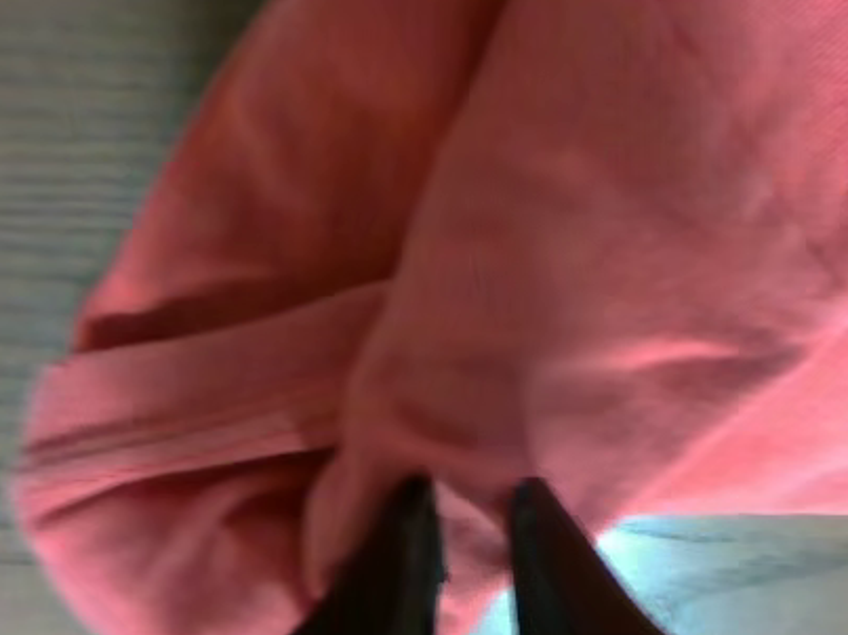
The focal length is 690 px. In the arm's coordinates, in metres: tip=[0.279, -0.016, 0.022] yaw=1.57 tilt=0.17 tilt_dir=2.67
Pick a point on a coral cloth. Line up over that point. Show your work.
Coral cloth: at (640, 209)
Where the gripper would land: (465, 509)
Gap right in the image ≈ 0.024 m
Gap up in the image ≈ 0.041 m
Image right, in the arm's axes = (cos(yaw), sin(yaw)) = (cos(1.57), sin(1.57)) = (0.001, 1.000)
Image up, in the arm's axes = (-sin(yaw), cos(yaw)) = (-1.000, 0.001)
Move = gap right * image right + gap up * image up = 0.024 * (0.001, 1.000) + 0.041 * (-1.000, 0.001) = (-0.041, 0.024) m
Target = tip + move = (0.279, -0.016) + (-0.041, 0.024) = (0.238, 0.008) m
Length of the move = sqrt((-0.041)^2 + 0.024^2) = 0.048 m
Lined up already (within 0.02 m)? 0.048 >= 0.02, so no
